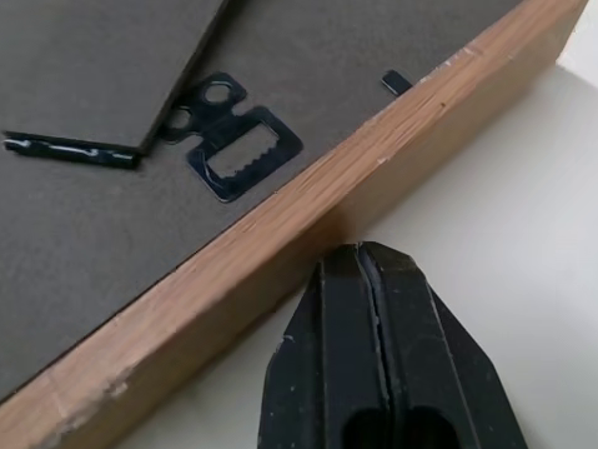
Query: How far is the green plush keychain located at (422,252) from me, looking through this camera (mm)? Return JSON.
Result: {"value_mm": null}
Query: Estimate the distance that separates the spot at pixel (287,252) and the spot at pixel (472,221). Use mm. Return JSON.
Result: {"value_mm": 49}
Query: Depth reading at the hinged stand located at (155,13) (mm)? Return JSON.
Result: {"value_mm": 119}
